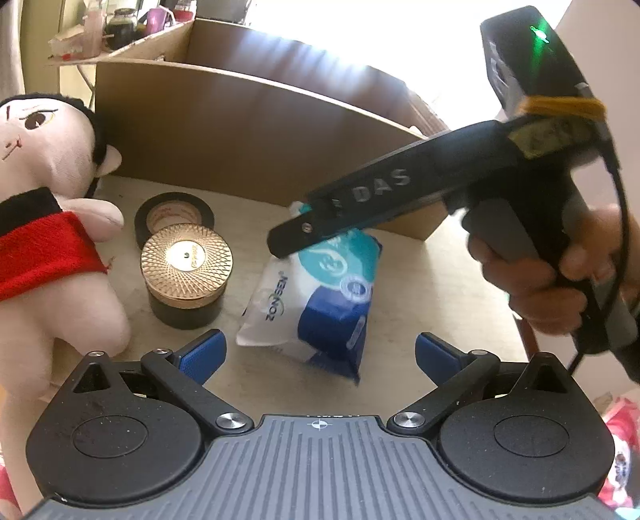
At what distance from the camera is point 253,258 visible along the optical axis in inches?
8.92

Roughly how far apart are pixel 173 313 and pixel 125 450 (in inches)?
4.65

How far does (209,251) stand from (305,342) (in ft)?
0.240

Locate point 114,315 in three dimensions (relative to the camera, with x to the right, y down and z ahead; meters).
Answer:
(-0.106, 0.029, 0.126)

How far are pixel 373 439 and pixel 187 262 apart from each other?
131 millimetres

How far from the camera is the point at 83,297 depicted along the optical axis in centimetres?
10.9

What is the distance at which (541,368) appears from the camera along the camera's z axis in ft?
0.237

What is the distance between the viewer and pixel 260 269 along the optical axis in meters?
0.224

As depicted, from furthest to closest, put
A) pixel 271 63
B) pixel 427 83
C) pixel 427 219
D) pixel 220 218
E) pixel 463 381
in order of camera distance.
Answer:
pixel 427 83 > pixel 271 63 > pixel 427 219 > pixel 220 218 > pixel 463 381

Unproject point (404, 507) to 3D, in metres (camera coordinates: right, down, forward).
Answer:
(0.014, 0.041, 0.035)

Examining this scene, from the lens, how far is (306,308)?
157 millimetres

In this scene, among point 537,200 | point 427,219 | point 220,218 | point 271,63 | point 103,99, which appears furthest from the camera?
point 271,63

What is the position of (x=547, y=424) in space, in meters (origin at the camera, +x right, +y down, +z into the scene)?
(0.053, 0.038, 0.047)

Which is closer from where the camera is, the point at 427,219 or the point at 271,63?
the point at 427,219

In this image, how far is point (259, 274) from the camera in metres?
0.220

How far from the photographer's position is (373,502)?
37mm

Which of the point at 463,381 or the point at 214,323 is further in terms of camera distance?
the point at 214,323

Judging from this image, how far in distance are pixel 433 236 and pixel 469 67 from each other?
1.548 meters

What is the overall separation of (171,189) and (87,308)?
0.144 meters

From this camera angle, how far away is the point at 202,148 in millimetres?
198

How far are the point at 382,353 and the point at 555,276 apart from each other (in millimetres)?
140

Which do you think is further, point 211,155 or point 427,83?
point 427,83

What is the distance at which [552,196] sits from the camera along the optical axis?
100 mm
